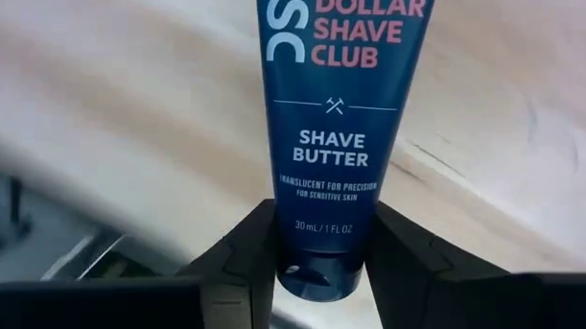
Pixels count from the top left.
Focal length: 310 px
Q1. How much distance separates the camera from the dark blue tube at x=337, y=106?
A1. 2.6 inches.

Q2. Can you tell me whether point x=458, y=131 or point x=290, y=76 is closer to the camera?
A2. Point x=290, y=76.

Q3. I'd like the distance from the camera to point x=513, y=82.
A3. 4.2 inches.

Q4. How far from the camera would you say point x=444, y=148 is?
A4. 4.9 inches.

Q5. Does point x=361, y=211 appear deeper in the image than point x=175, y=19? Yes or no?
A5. No.

